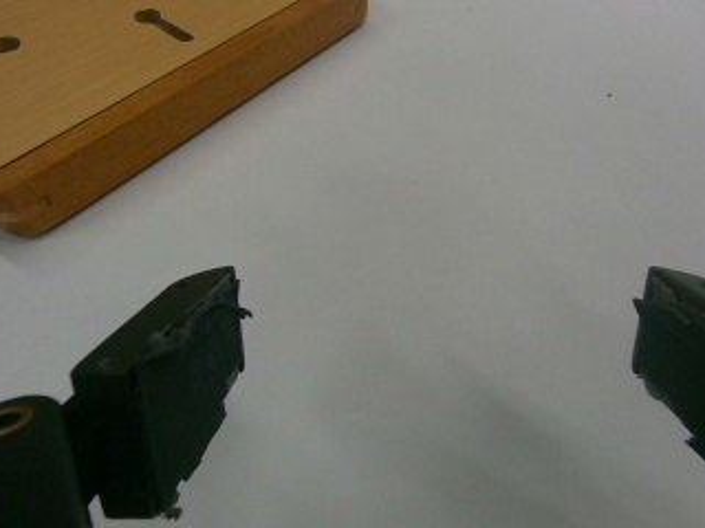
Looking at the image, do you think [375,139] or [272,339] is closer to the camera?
[272,339]

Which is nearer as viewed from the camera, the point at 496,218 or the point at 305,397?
the point at 305,397

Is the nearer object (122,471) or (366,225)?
(122,471)

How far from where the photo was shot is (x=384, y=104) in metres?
0.193

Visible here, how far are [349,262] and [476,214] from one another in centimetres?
4.8

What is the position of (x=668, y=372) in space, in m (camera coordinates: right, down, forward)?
(0.055, 0.019, 0.078)

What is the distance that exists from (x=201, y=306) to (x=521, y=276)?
0.346 feet

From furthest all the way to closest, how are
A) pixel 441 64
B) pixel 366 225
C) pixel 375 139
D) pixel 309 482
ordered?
pixel 441 64, pixel 375 139, pixel 366 225, pixel 309 482

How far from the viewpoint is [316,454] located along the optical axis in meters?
0.122

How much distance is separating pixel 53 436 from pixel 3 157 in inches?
4.69

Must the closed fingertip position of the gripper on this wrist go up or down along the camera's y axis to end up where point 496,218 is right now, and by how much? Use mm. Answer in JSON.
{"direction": "up", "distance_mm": 22}

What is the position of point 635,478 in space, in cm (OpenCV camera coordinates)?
(7.4, 5.6, 11.8)

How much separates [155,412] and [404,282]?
0.306 feet

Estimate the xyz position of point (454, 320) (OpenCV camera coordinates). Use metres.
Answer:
(0.031, 0.017, 0.142)

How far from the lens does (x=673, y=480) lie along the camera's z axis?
0.117 metres

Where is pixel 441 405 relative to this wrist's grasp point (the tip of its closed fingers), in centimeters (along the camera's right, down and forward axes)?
(0.5, 3.2, 1.7)

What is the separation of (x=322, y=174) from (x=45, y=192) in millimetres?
84

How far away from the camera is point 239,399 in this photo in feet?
0.426

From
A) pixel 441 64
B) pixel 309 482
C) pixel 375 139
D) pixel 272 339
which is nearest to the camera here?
pixel 309 482

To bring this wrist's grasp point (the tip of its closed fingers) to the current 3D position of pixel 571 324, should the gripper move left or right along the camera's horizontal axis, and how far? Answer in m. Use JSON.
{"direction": "right", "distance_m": 0.048}

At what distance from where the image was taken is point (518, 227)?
160 mm

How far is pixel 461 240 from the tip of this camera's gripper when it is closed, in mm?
51

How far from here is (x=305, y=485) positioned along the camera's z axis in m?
0.119

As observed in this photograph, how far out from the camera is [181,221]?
6.35 inches

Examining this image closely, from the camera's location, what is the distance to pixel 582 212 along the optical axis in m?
0.164

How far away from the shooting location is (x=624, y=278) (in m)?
0.149

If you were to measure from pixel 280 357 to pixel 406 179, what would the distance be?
0.078 metres
